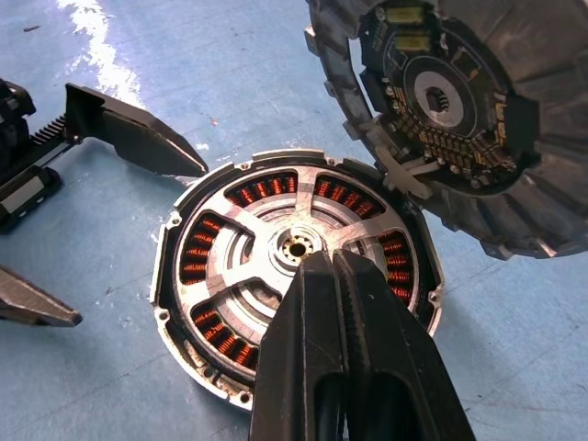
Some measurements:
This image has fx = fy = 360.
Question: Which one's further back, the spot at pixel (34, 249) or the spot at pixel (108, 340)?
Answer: the spot at pixel (34, 249)

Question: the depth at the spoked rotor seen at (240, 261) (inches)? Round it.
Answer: 5 inches

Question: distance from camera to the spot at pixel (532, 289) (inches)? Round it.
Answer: 6 inches

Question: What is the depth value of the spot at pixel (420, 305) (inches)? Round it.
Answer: 4 inches

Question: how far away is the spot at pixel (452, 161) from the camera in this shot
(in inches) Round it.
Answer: 4 inches

